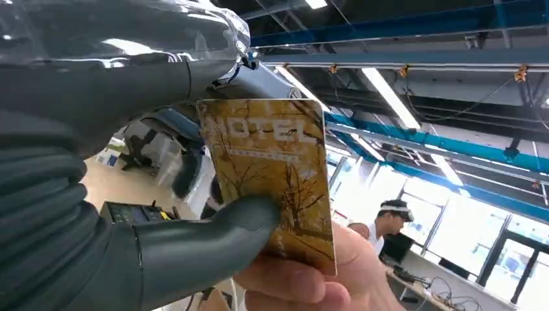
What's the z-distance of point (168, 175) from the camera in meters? About 1.190 m
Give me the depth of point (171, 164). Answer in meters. About 1.185 m
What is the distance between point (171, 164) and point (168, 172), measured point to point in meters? About 0.037 m
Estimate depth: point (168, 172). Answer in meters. About 1.187 m
